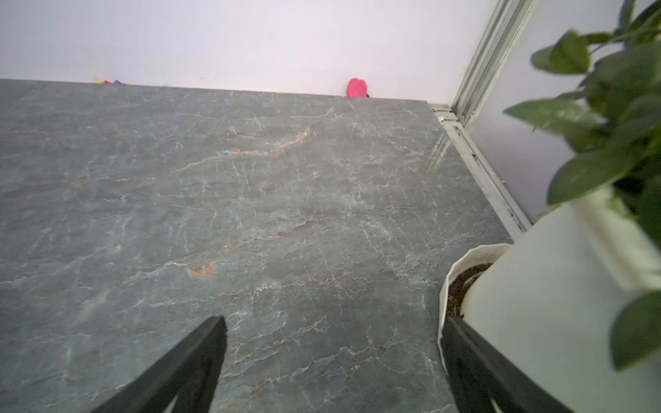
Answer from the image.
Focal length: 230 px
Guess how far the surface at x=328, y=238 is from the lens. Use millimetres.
It's roughly 239 millimetres from the lens.
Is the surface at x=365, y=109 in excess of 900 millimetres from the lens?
no
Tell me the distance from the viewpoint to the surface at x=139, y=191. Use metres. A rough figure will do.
0.25 metres, roughly.
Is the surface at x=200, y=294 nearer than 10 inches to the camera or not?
yes
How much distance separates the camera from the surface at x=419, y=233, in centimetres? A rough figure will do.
Roughly 26 centimetres from the viewpoint.
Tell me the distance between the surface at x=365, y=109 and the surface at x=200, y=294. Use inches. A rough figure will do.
14 inches
